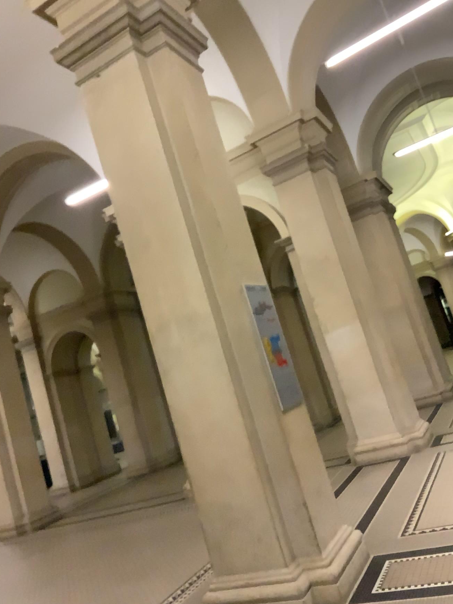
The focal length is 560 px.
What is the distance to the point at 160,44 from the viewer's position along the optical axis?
13.1 feet

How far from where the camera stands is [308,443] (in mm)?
3839

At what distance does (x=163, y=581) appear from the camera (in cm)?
465

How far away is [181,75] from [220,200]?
1001 mm

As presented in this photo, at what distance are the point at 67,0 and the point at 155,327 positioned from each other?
2.60 metres

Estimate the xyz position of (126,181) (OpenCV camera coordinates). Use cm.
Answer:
(-71, -86, 400)

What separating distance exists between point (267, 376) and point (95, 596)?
8.18ft

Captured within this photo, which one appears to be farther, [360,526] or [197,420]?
[360,526]

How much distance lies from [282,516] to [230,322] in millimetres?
1281

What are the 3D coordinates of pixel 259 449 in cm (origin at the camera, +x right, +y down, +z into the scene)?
(21, 95, 362)

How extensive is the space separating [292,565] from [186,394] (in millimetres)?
1252

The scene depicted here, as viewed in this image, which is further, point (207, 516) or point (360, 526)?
point (360, 526)

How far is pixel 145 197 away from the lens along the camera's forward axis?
3913 millimetres

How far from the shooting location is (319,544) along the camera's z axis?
359 cm

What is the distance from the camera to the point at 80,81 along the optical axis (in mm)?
4200

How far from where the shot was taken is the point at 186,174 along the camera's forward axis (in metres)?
3.90

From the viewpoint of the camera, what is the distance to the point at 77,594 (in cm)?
469

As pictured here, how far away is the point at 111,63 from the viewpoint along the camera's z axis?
13.3 ft

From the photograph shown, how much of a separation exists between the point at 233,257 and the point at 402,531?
7.89 feet

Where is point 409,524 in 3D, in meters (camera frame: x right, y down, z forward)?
(1.40, 1.70, 4.29)
